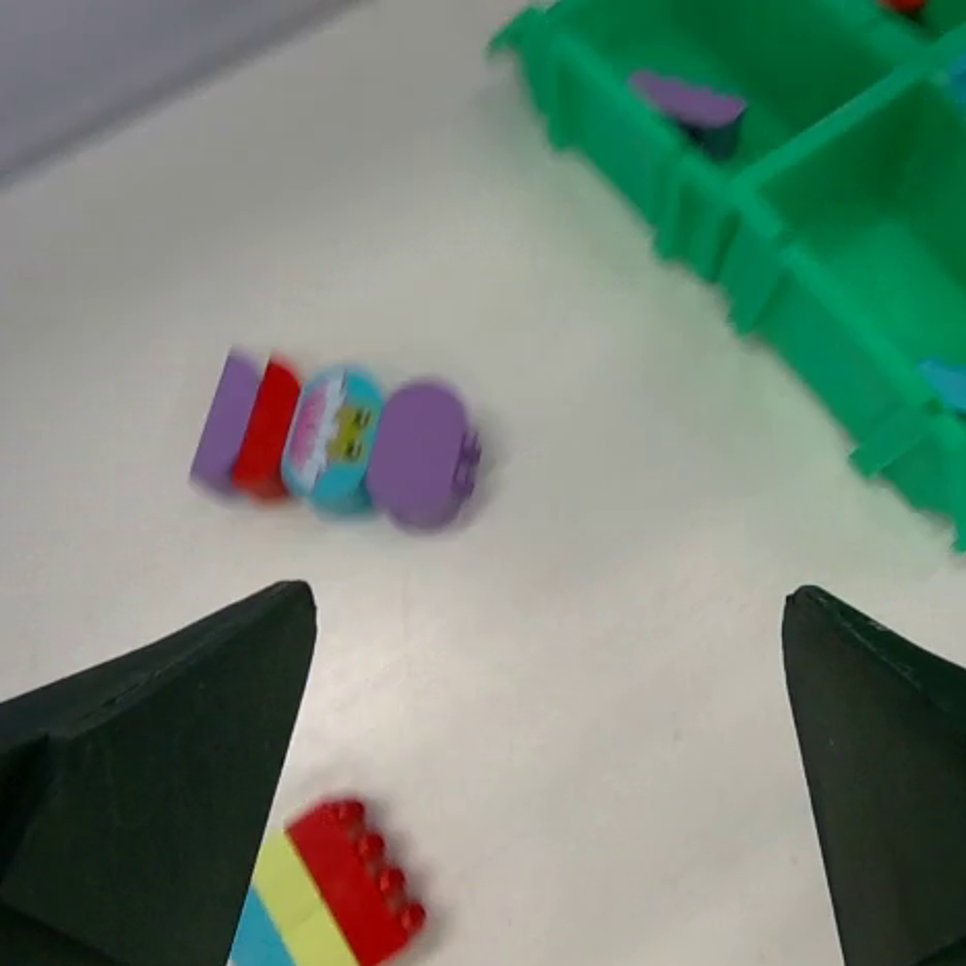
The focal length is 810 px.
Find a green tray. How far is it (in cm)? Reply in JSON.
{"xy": [871, 238], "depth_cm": 41.1}
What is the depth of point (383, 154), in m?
0.436
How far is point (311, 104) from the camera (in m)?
0.447
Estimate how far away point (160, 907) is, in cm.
9.6
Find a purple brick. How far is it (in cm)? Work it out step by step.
Position in the image: (240, 377)
Edges: (210, 487), (243, 355)
Span in the image = sqrt((243 - 210)^2 + (487 - 355)^2) = 136 px
Physical span ≈ 6.2 cm
Distance = focal length * physical span / span in the image = 810 * 6.2 / 136 = 36.9 cm
